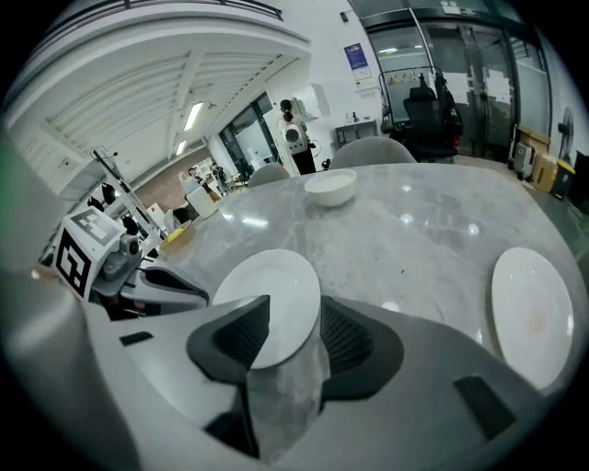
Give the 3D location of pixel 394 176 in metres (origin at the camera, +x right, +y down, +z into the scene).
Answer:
(0.234, -0.127, 0.273)

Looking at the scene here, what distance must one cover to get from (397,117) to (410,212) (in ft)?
10.37

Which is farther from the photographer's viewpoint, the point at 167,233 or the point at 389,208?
the point at 167,233

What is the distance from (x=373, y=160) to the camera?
422 mm

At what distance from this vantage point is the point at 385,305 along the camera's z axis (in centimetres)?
11.0

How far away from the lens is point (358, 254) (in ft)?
0.55

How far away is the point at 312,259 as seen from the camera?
0.619 ft

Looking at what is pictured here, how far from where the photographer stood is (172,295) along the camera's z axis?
12.0 centimetres

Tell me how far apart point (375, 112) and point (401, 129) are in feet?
1.81

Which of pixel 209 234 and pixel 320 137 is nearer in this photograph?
pixel 209 234

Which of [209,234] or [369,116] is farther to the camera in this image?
[369,116]

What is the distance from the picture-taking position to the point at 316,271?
6.79 inches

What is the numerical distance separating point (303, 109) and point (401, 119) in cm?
190.7

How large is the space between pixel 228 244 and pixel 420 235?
359 mm

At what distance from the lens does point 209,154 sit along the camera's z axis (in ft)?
15.94

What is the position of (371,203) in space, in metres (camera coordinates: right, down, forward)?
(0.140, -0.049, 0.232)

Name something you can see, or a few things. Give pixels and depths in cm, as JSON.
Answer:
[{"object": "central plate", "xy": [268, 285], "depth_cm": 18.2}]

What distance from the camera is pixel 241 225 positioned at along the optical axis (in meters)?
0.36
